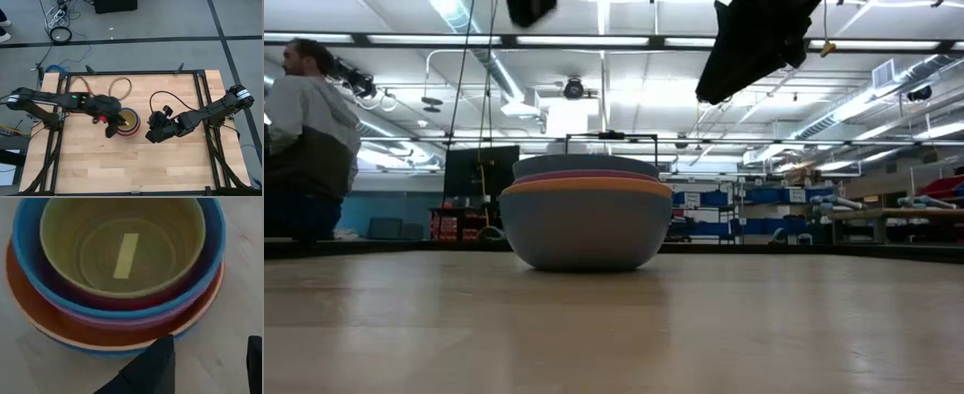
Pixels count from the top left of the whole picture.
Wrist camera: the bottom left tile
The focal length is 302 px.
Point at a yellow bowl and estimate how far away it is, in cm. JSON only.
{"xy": [92, 230], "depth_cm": 26.6}
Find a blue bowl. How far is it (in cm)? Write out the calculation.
Pixel: (25, 226)
Opposite edges: (13, 234), (225, 234)
Size in the image = 225 - 13 = 212 px
True size: about 15.3 cm
Depth = focal length * true size / size in the image = 302 * 15.3 / 212 = 21.8 cm
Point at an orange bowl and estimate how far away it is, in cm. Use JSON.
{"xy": [19, 291], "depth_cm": 21.3}
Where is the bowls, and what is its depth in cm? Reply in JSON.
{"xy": [118, 268], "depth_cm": 26.0}
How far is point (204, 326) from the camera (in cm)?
29.4
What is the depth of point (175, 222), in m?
0.26
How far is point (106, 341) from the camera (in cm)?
21.0
